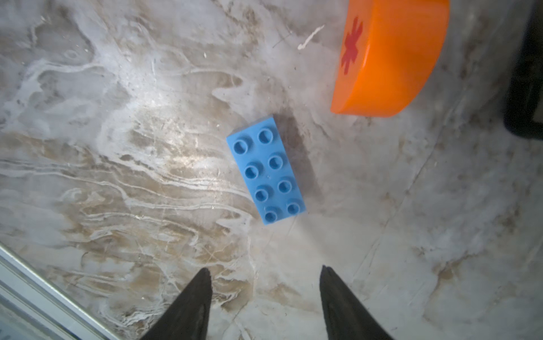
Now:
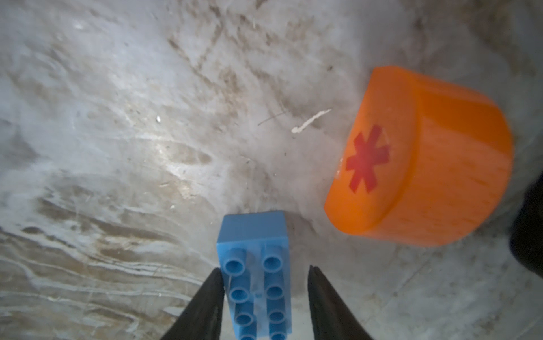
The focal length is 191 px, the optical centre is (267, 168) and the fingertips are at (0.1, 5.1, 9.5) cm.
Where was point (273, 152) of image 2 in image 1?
[286, 68]
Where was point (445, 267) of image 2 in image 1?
[449, 158]
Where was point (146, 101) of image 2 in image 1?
[197, 43]
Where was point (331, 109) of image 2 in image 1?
[324, 24]
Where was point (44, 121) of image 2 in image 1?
[134, 69]
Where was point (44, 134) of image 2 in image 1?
[134, 80]
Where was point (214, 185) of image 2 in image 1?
[246, 102]
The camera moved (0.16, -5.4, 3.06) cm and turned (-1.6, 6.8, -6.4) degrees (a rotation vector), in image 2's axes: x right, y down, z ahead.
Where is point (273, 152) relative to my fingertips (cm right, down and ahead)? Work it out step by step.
Match in image 1: (286, 68)
Lens distortion: small, but non-square pixels can throw off triangulation
Depth by eye ≈ 8.8 cm
Right of the camera = (x − centre x) × depth ÷ focal length = (273 − 267) × 8.8 ÷ 191 = 0.3 cm
Down from the camera = (y − centre y) × depth ÷ focal length = (152 − 168) × 8.8 ÷ 191 = -0.7 cm
From the fingertips = (right, down, depth) − fingertips = (0.3, -0.7, 8.8) − (0.1, 5.1, 9.5) = (0.2, -5.8, -0.7) cm
Would closing now pinch that exact spot? no
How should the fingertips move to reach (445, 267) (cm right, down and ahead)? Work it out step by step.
Match in image 1: (449, 158)
Lens distortion: small, but non-square pixels can throw off triangulation
Depth by eye ≈ 11.9 cm
Right of the camera ≈ 11.1 cm
Down from the camera ≈ 5.7 cm
From the fingertips = (right, down, depth) − fingertips = (11.1, 5.7, 11.9) − (0.1, 5.1, 9.5) = (11.0, 0.6, 2.4) cm
Would closing now pinch that exact spot? no
